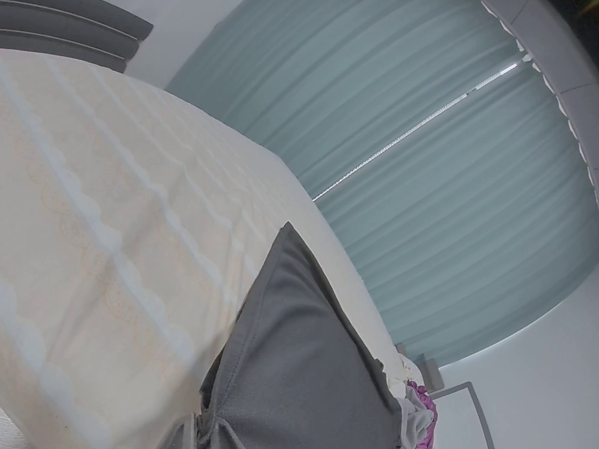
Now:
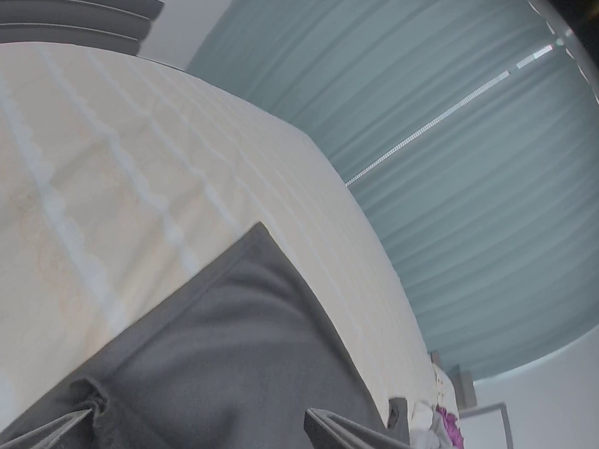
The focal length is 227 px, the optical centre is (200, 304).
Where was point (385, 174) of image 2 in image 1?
[348, 190]
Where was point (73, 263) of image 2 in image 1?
[199, 262]
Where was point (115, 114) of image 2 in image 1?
[174, 148]
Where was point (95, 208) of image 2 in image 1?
[196, 225]
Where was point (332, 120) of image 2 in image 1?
[301, 142]
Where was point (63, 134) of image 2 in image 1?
[153, 162]
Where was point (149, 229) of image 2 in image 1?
[227, 242]
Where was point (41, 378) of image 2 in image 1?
[204, 334]
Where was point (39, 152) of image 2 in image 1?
[147, 176]
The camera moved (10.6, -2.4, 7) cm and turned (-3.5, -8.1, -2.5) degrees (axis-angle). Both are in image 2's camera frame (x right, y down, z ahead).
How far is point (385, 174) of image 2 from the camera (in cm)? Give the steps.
Same point in image 1: (348, 190)
Lens distortion: too large to triangulate
Estimated depth ≈ 99.5 cm
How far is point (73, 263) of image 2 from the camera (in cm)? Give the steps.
Same point in image 1: (199, 262)
Lens distortion: too large to triangulate
Estimated depth ≈ 12.7 cm
